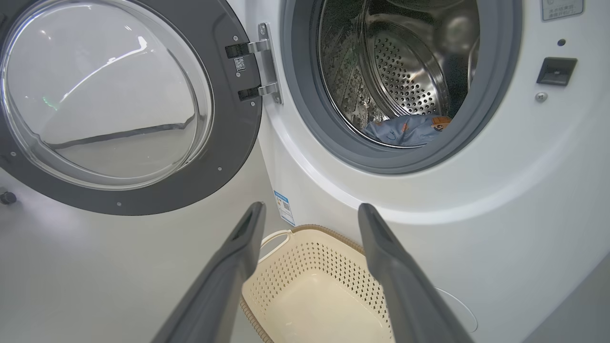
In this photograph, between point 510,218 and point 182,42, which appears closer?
point 510,218

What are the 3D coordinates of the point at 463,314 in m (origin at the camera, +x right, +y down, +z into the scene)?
(0.241, 0.219, 0.339)

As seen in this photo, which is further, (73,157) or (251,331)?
(251,331)

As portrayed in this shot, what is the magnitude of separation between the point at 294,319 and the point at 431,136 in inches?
17.99

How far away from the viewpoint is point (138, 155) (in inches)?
15.85

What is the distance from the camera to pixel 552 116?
0.618 ft

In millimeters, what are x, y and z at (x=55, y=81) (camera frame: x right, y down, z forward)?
(-345, -122, 301)

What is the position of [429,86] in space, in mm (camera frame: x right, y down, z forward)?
(301, -200, 551)

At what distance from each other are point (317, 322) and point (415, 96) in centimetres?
56.0

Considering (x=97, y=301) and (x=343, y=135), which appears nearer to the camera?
(x=343, y=135)

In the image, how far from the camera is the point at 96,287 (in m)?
0.58

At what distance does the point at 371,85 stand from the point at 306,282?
49.8 centimetres

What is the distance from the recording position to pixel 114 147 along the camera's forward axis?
0.38 meters

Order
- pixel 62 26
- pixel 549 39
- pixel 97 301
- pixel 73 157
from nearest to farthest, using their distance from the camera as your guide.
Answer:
pixel 549 39
pixel 62 26
pixel 73 157
pixel 97 301

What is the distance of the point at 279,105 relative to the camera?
47.5 centimetres

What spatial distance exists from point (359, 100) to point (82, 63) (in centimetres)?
50.3

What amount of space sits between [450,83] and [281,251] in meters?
0.54

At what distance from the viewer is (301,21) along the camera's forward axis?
0.36 metres

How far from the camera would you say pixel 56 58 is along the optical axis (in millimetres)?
293

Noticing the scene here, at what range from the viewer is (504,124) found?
218 millimetres

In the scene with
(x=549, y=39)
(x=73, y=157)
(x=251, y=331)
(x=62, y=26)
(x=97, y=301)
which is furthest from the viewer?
(x=97, y=301)

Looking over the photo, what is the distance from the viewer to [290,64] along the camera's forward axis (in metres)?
0.40

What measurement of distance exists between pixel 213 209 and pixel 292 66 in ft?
1.99
